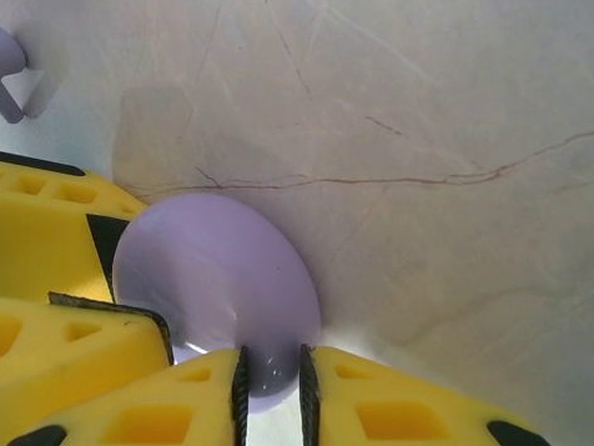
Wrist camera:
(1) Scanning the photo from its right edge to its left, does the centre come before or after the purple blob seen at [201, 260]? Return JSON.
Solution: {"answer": "before"}
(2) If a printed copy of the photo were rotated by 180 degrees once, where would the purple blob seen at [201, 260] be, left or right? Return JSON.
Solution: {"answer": "right"}
